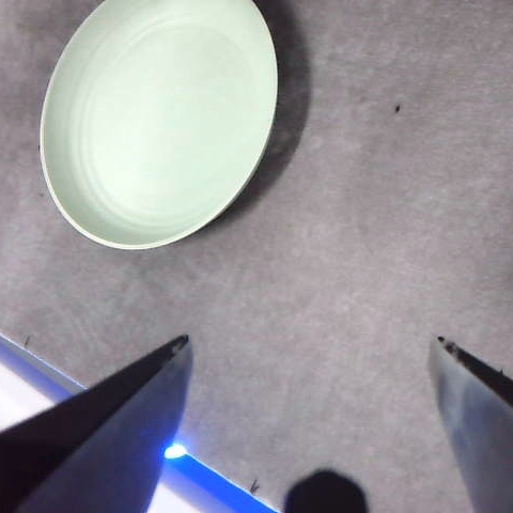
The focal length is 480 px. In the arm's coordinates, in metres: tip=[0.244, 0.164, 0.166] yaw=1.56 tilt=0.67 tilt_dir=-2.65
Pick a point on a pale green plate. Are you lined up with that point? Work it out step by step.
Pale green plate: at (159, 106)
Going straight down, the gripper lands at: (412, 351)
Offset right in the image: about -0.179 m
Offset up in the image: about 0.176 m
Image right, in the arm's axes = (cos(yaw), sin(yaw)) = (cos(1.56), sin(1.56)) = (0.011, 1.000)
Image up, in the arm's axes = (-sin(yaw), cos(yaw)) = (-1.000, 0.011)
Move = offset right * image right + offset up * image up = -0.179 * (0.011, 1.000) + 0.176 * (-1.000, 0.011) = (-0.178, -0.177) m
New position = tip + move = (0.244, 0.164) + (-0.178, -0.177) = (0.066, -0.013) m
Length of the move = sqrt((-0.178)^2 + (-0.177)^2) = 0.251 m
Lined up (within 0.02 m)? 0.251 >= 0.02, so no
